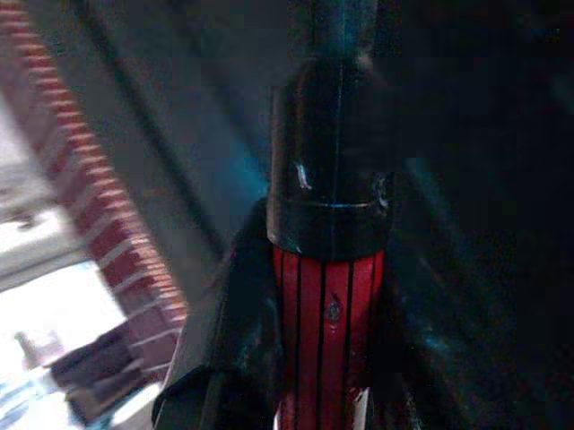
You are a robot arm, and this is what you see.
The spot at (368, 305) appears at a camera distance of 6.5 cm.
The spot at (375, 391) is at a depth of 6.6 cm.
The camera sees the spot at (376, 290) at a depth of 6.5 cm.
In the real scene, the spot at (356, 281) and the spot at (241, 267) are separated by 2.1 cm, point to point.
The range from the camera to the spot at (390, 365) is 6.2 cm.
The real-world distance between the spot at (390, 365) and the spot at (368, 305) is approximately 1.0 cm.
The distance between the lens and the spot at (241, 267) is 6.6 cm.
